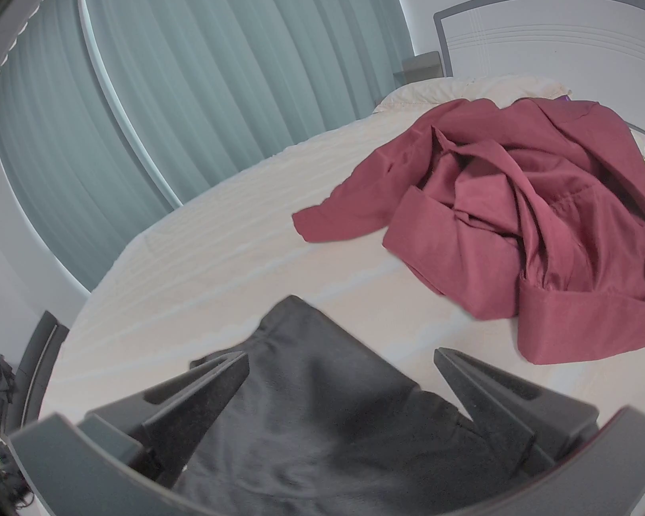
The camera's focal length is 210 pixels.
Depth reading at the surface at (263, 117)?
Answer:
around 103.9 cm
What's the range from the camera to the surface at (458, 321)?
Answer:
around 12.1 cm
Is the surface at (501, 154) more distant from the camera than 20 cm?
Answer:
no
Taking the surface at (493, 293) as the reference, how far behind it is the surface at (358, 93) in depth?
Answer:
around 95.9 cm
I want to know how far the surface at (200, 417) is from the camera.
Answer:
around 5.5 cm
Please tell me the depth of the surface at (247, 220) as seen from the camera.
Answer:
around 39.4 cm
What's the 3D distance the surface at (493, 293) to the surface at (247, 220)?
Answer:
around 39.8 cm
